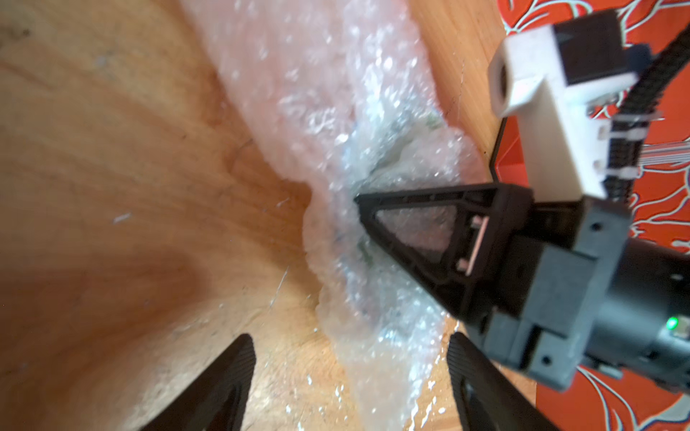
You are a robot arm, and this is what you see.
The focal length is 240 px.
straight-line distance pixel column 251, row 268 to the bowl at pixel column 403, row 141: 10.6 centimeters
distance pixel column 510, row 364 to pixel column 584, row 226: 5.7 centimeters
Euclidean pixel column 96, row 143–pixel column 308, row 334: 13.0 centimeters
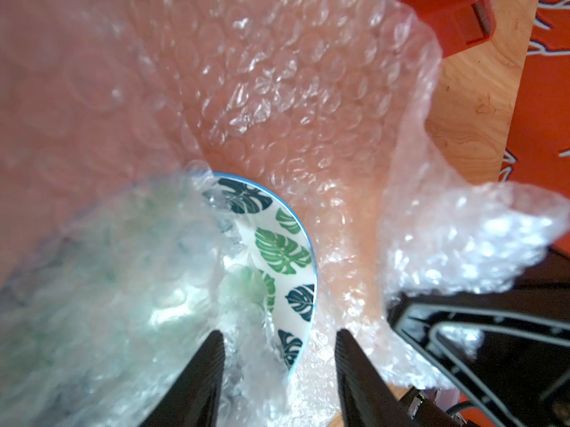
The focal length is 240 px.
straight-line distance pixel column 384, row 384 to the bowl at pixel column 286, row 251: 9.5 centimeters
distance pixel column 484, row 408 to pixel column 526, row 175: 63.8 centimeters
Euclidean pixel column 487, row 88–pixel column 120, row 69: 48.3 centimeters
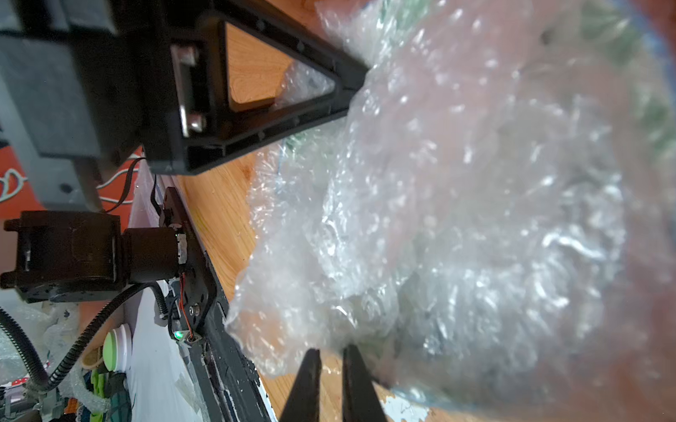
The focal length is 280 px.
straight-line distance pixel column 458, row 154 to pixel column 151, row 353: 58.7 centimeters
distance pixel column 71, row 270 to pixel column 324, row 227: 30.3 centimeters
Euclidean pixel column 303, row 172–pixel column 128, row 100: 6.4 centimeters
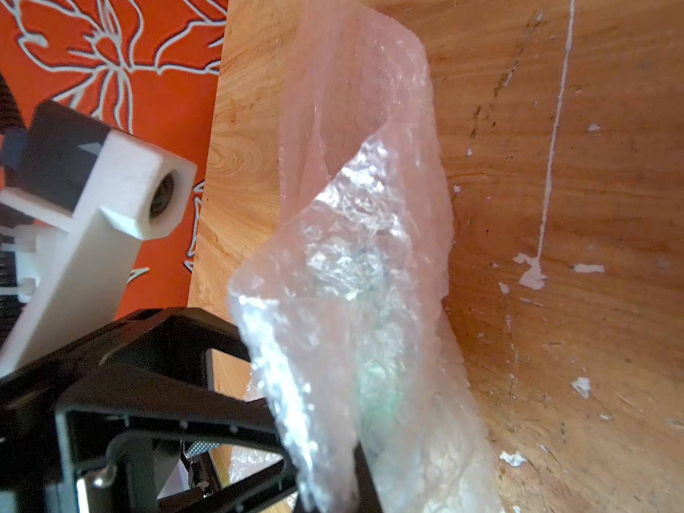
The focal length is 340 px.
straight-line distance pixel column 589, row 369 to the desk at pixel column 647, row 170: 7.2 centimeters
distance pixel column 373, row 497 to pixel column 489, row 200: 14.1 centimeters
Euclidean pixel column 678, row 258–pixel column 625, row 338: 3.0 centimeters
